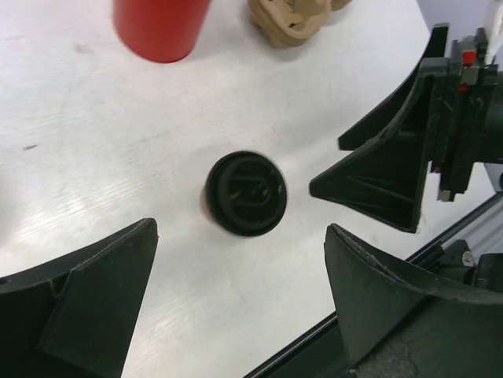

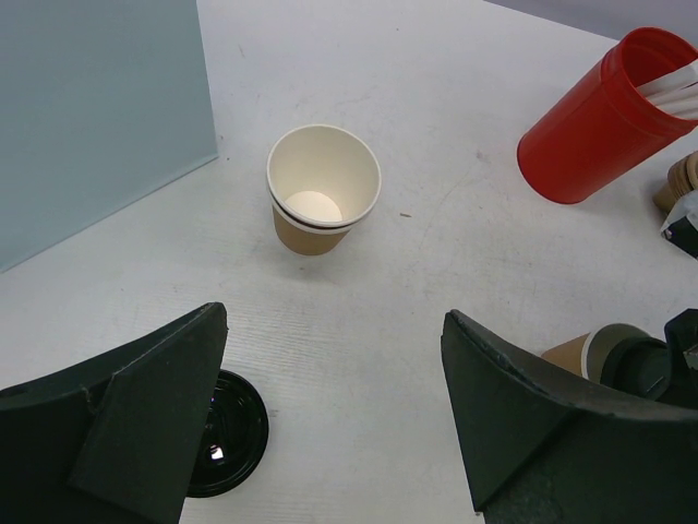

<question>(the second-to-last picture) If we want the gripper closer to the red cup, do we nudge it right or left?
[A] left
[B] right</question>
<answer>A</answer>
